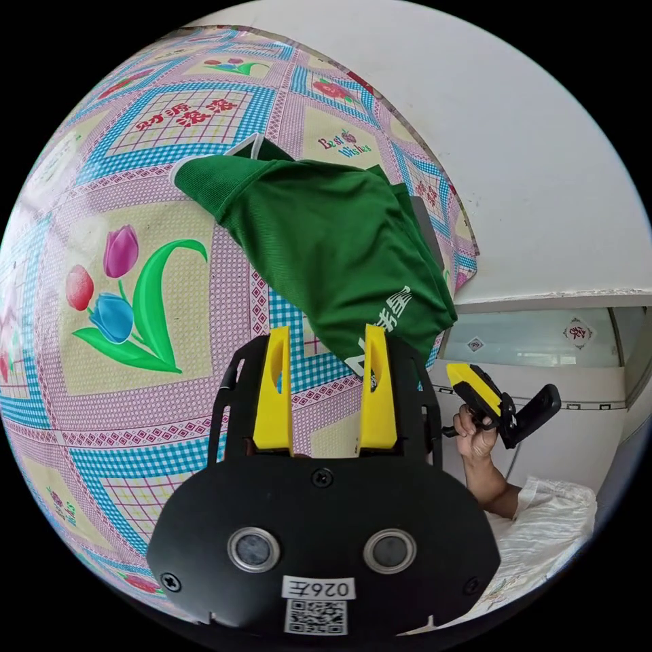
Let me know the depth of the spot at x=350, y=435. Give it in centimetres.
27.6 centimetres
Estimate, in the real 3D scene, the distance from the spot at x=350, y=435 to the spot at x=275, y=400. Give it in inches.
9.7 inches
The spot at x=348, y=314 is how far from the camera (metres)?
0.234 metres
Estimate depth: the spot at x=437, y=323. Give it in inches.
14.7 inches
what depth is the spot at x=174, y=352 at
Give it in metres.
0.148 metres
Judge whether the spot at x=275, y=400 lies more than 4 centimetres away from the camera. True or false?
True
